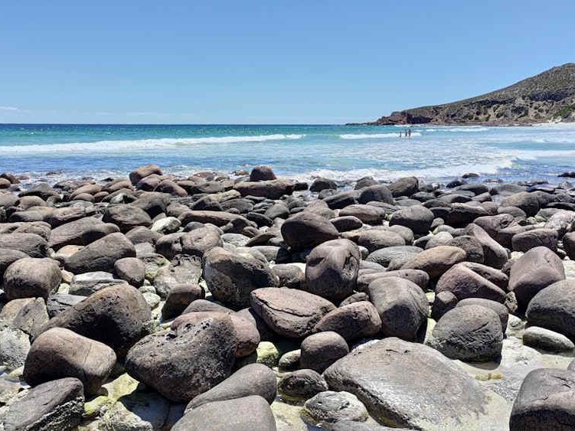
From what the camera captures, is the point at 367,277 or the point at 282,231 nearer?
the point at 367,277

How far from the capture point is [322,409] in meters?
2.92

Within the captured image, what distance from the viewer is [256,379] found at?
2.99m

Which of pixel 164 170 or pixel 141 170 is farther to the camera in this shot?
pixel 164 170

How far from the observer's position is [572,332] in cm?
384

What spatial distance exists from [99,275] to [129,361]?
2092 mm

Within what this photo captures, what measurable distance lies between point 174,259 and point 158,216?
3380 millimetres

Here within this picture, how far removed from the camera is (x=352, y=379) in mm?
3116

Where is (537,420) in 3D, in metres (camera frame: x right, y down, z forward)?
(1.21, 1.00, 2.56)

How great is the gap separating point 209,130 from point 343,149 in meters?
44.4

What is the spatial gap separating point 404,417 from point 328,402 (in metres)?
0.42

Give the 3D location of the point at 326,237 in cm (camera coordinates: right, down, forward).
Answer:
(44, 25, 587)

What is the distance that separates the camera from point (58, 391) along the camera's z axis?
280 cm

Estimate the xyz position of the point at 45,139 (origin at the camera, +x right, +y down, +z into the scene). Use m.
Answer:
(-18.19, -5.70, 38.41)

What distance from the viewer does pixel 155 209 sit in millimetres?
8541

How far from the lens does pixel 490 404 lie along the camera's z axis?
9.99 feet

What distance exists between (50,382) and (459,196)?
8.96 m

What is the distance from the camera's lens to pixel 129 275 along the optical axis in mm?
4882

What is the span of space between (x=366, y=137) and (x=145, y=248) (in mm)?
42321

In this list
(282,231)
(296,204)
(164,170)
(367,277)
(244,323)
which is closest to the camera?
(244,323)

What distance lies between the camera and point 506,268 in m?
5.33

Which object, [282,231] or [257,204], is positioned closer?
[282,231]

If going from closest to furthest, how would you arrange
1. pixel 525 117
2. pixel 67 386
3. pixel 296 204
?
pixel 67 386 → pixel 296 204 → pixel 525 117
